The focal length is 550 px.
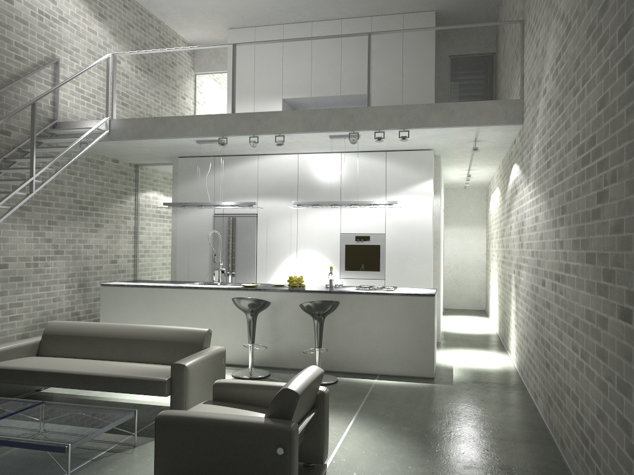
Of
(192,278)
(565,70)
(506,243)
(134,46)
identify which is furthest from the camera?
(134,46)

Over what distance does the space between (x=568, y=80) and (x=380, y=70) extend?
6.92m

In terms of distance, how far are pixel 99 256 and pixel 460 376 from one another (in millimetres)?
6083

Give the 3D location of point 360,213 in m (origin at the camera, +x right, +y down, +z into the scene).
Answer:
(0.67, -0.37, 8.48)

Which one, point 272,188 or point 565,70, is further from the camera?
point 272,188

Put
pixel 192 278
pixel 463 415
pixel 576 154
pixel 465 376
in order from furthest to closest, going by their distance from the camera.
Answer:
pixel 192 278
pixel 465 376
pixel 463 415
pixel 576 154

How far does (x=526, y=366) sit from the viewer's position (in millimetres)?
6088

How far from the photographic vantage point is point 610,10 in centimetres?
293

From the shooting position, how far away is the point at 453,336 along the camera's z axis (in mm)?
9364

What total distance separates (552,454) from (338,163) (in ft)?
18.0

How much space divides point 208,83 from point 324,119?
620 cm

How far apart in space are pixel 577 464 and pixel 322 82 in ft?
28.6

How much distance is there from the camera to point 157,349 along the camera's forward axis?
5.25m

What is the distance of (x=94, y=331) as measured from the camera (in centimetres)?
548

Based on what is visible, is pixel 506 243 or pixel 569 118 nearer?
pixel 569 118

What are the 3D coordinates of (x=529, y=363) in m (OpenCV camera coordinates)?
(2.28, 1.36, 5.90)

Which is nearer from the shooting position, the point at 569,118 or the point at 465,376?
the point at 569,118

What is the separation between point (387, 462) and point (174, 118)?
5.53m

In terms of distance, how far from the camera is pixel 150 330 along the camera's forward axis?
536 cm

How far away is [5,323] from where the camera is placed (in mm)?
7210

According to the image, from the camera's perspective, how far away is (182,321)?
279 inches

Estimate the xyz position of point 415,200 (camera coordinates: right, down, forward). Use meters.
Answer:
(1.49, -0.57, 8.29)

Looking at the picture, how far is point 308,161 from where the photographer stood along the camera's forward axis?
8697 mm
